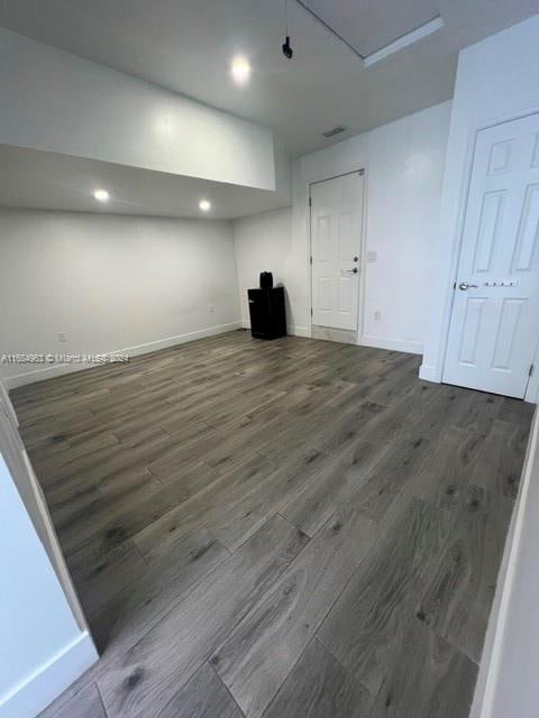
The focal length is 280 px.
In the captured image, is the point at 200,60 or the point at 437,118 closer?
the point at 200,60

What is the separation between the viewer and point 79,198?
2.95 meters

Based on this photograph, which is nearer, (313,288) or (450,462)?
(450,462)

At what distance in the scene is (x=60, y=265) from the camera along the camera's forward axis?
3490 mm

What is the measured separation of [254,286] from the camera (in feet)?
17.2

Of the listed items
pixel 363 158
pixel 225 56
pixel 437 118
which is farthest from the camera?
pixel 363 158

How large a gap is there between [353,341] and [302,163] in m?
2.59

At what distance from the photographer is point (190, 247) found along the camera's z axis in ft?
15.3

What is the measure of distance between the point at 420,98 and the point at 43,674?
14.3 ft

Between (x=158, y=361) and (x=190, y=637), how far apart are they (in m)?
3.38

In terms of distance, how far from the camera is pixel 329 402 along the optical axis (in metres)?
2.45

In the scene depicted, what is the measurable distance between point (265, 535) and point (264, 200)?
3824 millimetres

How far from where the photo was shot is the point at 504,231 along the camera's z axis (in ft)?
7.01

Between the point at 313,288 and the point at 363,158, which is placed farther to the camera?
the point at 313,288

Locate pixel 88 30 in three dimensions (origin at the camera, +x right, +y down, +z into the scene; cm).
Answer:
(-109, -197, 171)

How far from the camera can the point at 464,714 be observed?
75cm

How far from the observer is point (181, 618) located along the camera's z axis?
101cm

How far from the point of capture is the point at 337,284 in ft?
13.3

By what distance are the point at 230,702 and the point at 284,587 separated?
34 centimetres

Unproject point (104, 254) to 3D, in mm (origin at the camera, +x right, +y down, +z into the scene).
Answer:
(-2199, -1403, 3803)

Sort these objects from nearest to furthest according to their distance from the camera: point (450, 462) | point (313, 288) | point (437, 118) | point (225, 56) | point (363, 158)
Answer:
point (450, 462), point (225, 56), point (437, 118), point (363, 158), point (313, 288)

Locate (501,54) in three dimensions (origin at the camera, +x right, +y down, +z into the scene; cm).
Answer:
(159, -209, 195)

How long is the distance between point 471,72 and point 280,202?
2.38 metres
